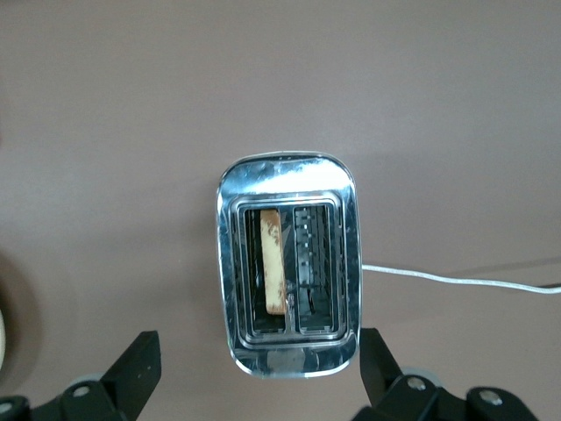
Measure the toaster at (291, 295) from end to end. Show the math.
Real size ≈ 24.6 cm
Edge pixels: (282, 152), (297, 377)
Apparent size = √((297 - 282)² + (377 - 152)²) = 225 px
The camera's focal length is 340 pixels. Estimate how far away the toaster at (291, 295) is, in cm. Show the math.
Distance = focal length · real size / apparent size = 340 · 24.6 / 225 = 37.2 cm
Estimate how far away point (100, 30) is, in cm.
51.2
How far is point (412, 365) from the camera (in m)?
0.560
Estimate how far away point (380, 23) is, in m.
0.507
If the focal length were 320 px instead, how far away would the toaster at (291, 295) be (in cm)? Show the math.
Distance = focal length · real size / apparent size = 320 · 24.6 / 225 = 35.0 cm
